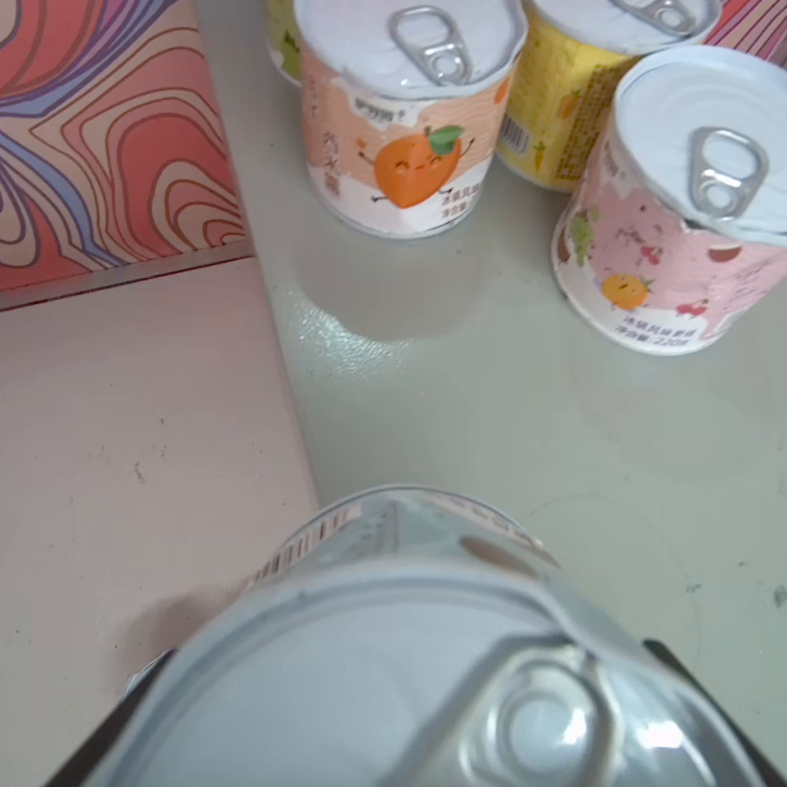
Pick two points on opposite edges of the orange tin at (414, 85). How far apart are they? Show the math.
Physical span ≈ 6.8 cm
Edges: (301, 94), (512, 78)
Span in the image = √((512 − 301)² + (94 − 78)²) = 212 px
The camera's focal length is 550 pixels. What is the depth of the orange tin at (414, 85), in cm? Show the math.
Distance from the camera = focal length × physical span ÷ span in the image = 550 × 6.8 ÷ 212 = 17.6 cm
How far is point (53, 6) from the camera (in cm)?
41.9
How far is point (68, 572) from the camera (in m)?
0.475
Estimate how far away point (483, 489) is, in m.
0.175
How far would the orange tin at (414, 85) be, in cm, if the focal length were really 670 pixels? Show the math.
Distance from the camera = focal length × physical span ÷ span in the image = 670 × 6.8 ÷ 212 = 21.5 cm
